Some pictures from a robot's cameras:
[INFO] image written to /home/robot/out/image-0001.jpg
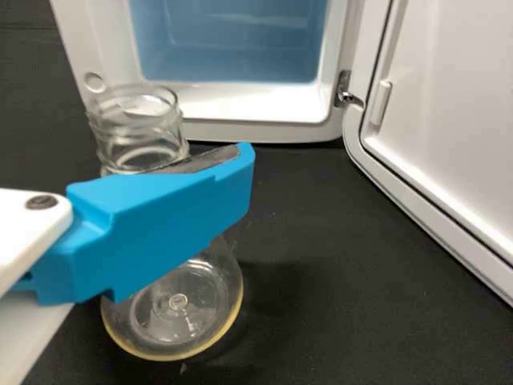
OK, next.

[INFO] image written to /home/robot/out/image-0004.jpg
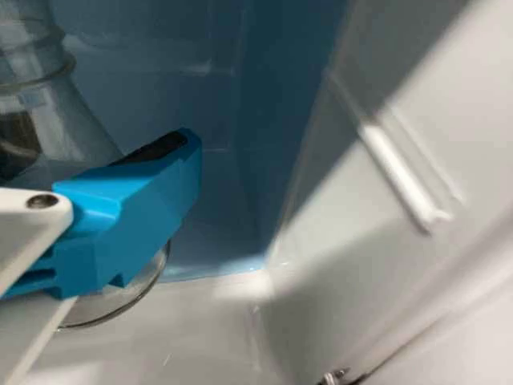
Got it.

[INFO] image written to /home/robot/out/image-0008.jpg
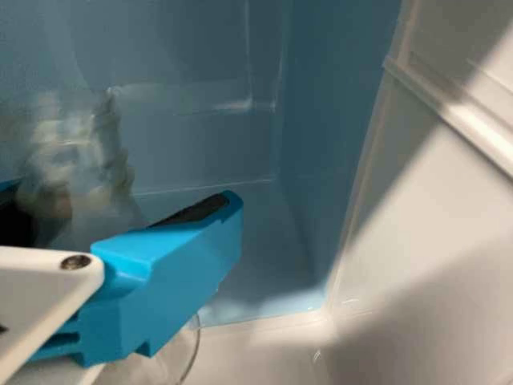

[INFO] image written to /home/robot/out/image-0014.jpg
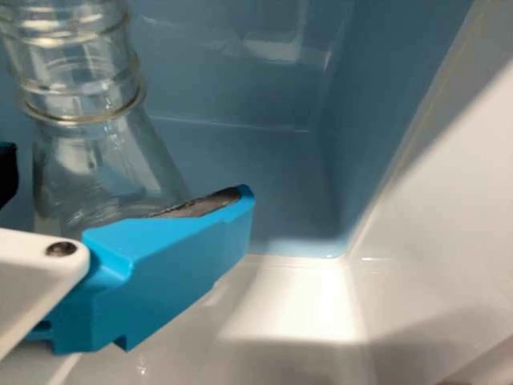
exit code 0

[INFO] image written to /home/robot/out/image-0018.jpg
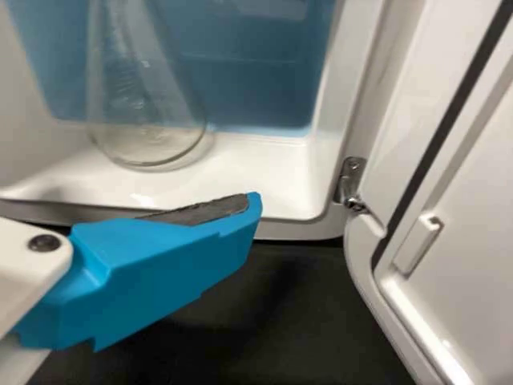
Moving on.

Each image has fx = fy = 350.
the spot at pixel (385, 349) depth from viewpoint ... 168 millimeters.
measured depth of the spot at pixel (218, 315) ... 187 millimeters.
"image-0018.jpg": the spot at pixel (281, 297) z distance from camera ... 191 millimeters.
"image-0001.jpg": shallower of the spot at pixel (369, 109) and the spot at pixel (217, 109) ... The spot at pixel (369, 109).
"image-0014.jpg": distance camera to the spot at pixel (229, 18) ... 242 millimeters.
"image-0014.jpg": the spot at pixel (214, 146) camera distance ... 275 millimeters.
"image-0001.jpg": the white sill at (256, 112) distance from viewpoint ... 362 millimeters.
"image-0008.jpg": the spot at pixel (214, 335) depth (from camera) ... 213 millimeters.
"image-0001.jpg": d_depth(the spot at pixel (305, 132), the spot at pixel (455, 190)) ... 117 millimeters.
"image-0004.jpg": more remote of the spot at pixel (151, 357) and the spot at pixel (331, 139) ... The spot at pixel (151, 357).
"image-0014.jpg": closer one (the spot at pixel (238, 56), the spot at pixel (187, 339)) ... The spot at pixel (187, 339).
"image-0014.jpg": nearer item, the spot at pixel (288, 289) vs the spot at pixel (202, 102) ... The spot at pixel (288, 289).
